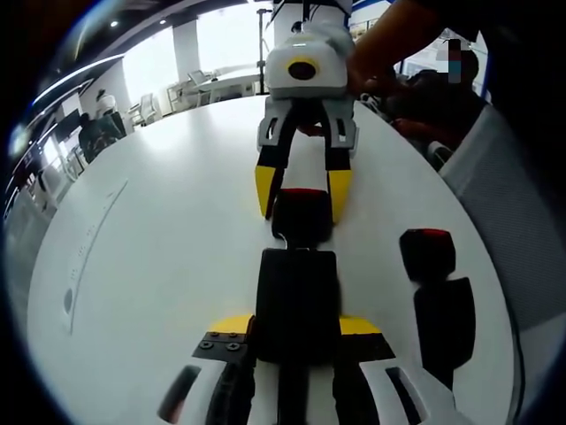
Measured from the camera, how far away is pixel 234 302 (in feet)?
0.43

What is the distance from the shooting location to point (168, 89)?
8.268ft

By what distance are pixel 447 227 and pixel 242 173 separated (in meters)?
0.27

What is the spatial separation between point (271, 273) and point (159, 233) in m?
0.15

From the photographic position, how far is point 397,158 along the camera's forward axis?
0.847 feet

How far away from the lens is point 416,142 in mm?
592

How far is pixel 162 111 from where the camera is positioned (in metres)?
2.81

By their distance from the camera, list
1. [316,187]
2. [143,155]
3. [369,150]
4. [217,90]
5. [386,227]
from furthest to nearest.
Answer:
[217,90]
[143,155]
[369,150]
[316,187]
[386,227]

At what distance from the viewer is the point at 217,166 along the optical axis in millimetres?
242

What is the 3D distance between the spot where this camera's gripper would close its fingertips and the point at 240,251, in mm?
74

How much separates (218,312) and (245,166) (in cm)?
18.4

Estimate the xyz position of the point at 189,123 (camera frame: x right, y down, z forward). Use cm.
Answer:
(-27.5, -27.6, 39.4)

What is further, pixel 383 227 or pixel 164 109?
pixel 164 109

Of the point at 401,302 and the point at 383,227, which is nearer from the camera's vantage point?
the point at 401,302

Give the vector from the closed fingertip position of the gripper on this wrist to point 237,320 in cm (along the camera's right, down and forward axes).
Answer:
(-3.4, -0.6, -2.4)

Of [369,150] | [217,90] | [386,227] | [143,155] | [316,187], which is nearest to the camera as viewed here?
[386,227]

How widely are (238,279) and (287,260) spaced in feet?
0.17

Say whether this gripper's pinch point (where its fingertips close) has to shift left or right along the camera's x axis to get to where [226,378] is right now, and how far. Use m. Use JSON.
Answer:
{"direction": "left", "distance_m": 0.027}

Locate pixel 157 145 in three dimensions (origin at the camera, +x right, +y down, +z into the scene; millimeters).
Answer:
(-315, -189, 327)

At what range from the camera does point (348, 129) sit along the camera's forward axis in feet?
0.53

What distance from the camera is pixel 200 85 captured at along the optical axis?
131.5cm

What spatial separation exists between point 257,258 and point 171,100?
454.0 cm

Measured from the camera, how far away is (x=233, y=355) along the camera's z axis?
64mm

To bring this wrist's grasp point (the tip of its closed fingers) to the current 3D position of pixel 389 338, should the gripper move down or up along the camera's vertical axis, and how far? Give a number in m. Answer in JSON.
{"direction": "down", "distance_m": 0.026}

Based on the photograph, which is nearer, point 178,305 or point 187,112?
point 178,305

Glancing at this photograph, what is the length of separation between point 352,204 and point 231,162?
6.85 inches

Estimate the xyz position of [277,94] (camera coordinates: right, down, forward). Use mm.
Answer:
(-15, -137, 159)
